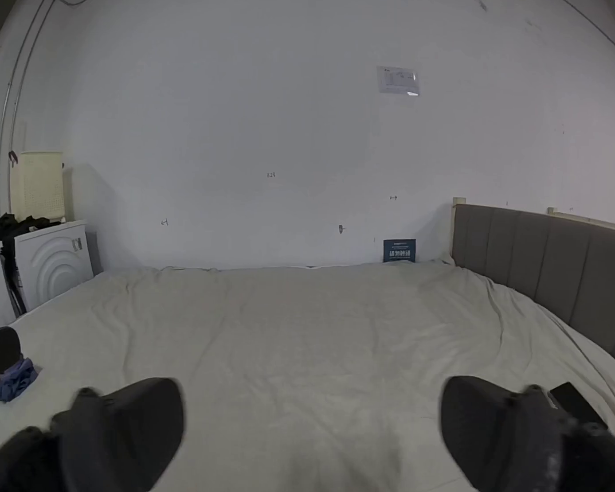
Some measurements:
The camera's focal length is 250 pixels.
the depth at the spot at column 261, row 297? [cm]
Somewhere near 84.4 centimeters.
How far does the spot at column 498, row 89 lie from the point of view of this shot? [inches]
Around 40.7 inches.
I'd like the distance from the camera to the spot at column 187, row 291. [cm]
I'd estimate 90.6 centimeters.
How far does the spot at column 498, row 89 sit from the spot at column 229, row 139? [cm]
I'd say 160.2 centimeters.
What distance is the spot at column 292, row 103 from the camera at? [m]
Roughly 1.143 meters from the viewpoint.
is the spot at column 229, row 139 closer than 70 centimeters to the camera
No.
